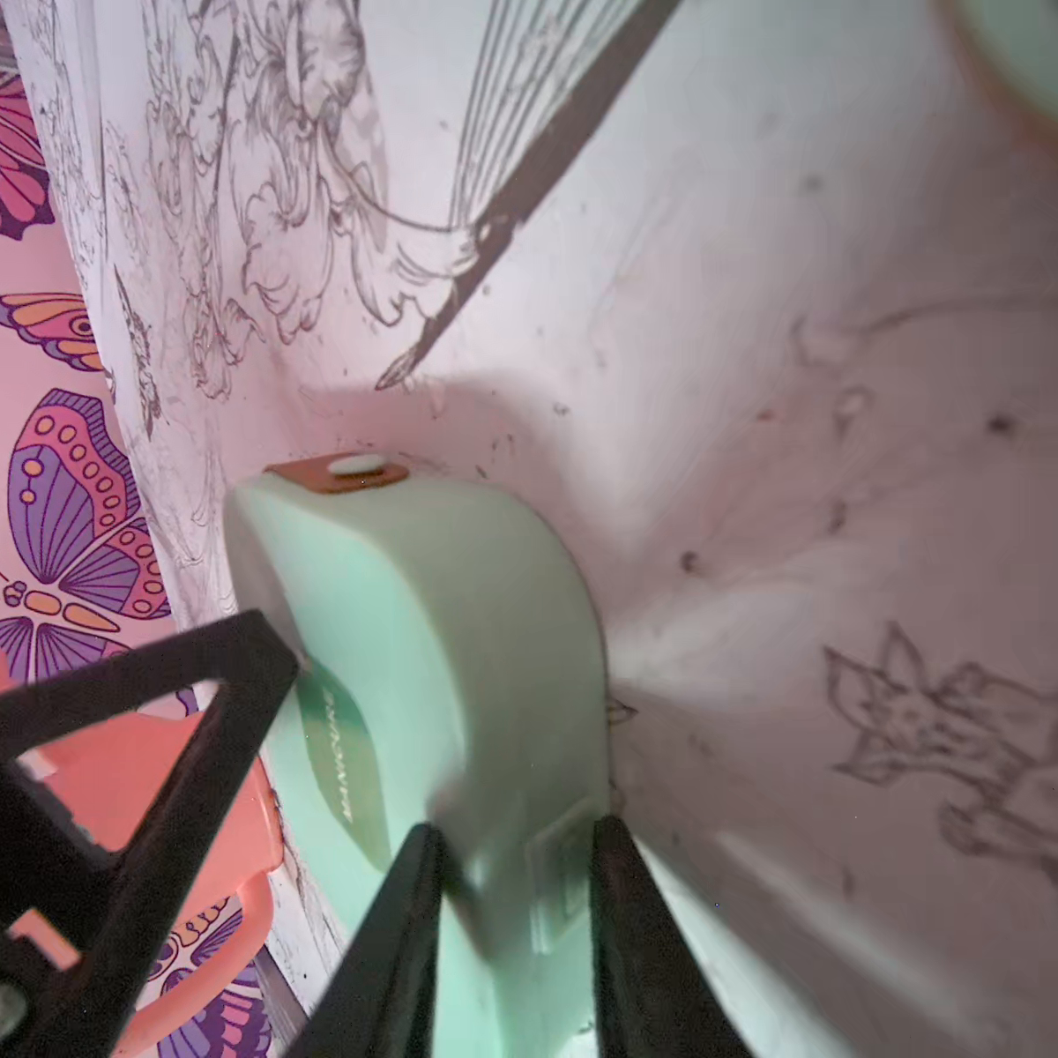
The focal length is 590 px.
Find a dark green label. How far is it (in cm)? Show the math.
Pixel: (333, 725)
Edge pixels: (324, 669), (361, 850)
Size in pixels = √((361 − 324)² + (850 − 669)²) = 185 px
Real size ≈ 3.8 cm
Depth = focal length × real size / size in pixels = 590 × 3.8 / 185 = 12.1 cm
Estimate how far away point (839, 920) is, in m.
0.074
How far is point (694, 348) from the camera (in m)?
0.072
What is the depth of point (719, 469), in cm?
7.2
